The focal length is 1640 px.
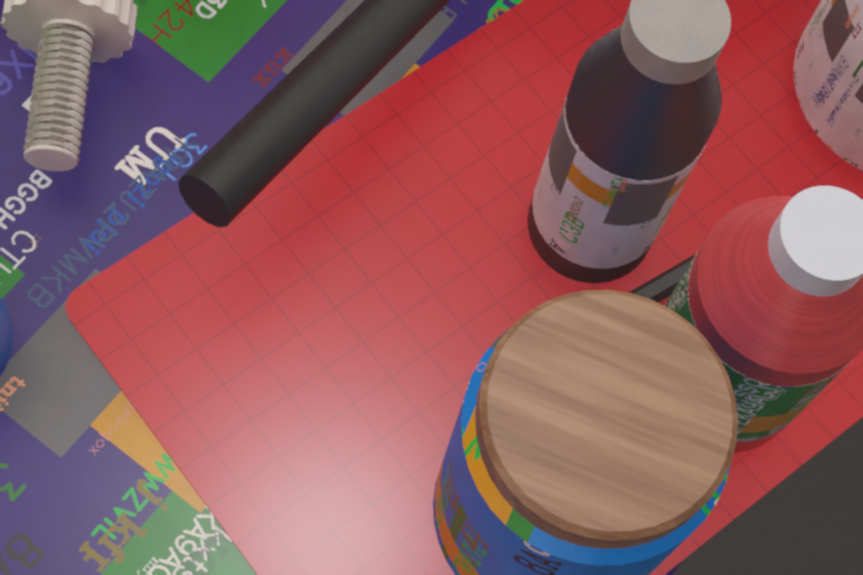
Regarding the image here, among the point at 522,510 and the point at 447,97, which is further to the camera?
the point at 447,97

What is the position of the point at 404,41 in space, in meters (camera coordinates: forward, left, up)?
(0.585, 0.009, 0.088)

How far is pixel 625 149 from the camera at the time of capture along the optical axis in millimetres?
510

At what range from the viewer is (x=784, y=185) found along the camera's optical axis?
0.631m

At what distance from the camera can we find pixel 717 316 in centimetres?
50.6

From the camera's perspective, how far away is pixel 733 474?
0.587 meters

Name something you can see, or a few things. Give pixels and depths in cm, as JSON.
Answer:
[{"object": "bottle", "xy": [778, 302], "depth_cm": 49.2}, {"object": "jar", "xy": [585, 442], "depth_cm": 45.6}]

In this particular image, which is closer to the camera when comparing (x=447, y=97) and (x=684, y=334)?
(x=684, y=334)

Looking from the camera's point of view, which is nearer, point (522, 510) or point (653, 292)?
point (522, 510)

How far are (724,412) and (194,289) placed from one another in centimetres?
21.7

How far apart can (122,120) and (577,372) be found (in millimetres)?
238

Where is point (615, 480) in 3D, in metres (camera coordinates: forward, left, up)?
(0.453, -0.051, -0.053)

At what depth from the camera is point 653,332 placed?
1.542 ft

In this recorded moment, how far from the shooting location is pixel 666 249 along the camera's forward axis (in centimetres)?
61.7

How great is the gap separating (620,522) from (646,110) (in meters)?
0.128

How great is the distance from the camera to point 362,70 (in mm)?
569

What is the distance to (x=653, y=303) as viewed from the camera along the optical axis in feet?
1.555

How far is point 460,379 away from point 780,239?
0.153 metres
